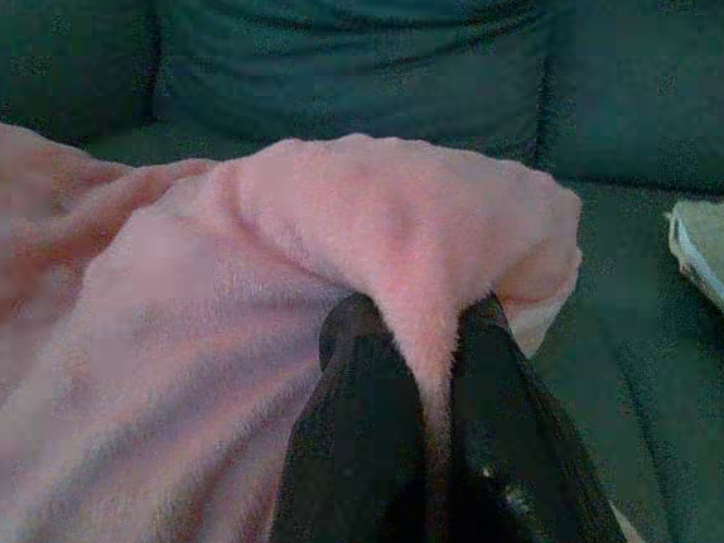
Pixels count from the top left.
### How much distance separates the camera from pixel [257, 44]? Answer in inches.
23.2 inches

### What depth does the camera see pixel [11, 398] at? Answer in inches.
3.7 inches

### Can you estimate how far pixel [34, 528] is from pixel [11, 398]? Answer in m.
0.028 meters

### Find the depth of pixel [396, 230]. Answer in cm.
8.5 centimeters

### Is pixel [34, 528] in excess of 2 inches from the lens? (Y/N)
Y

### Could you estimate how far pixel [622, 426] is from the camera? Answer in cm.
29.7 centimeters

